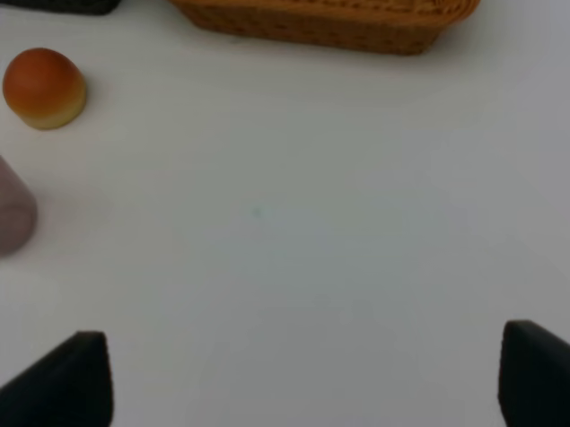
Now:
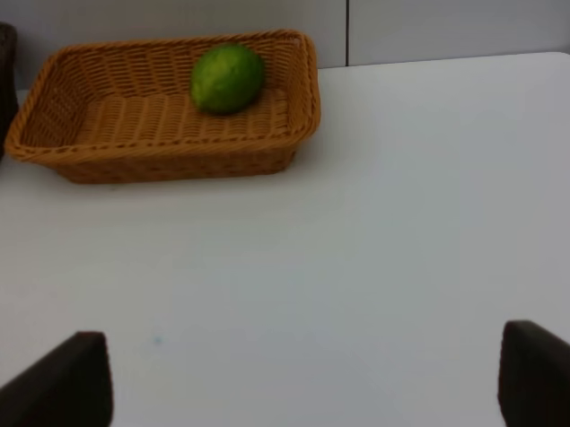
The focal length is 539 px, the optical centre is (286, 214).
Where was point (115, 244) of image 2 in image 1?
[229, 101]
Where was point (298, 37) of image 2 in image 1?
out of view
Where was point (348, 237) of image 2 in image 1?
[476, 144]
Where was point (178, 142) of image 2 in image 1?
[313, 0]
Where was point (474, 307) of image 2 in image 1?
out of view
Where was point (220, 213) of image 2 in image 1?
[341, 89]
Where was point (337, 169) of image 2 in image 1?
[481, 64]
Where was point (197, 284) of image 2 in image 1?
[303, 161]
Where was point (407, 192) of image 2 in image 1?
[557, 106]
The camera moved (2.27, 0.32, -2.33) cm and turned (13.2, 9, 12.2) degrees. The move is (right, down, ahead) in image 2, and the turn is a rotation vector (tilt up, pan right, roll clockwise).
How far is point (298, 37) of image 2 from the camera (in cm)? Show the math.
In image 1: out of view, so can't triangulate
Estimated depth: about 61.3 cm
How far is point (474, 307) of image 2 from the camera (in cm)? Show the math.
In image 1: out of view, so can't triangulate
Estimated depth: about 42.1 cm
